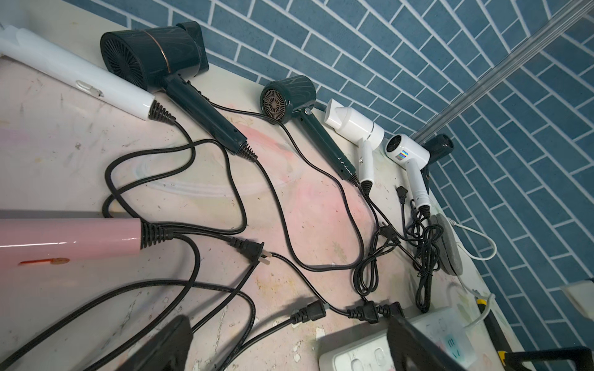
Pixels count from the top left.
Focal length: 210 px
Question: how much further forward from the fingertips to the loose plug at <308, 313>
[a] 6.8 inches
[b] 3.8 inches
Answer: b

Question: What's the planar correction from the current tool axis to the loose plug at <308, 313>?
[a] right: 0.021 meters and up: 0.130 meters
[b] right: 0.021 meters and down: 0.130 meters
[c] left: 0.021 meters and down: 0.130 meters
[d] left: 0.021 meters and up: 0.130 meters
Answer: b

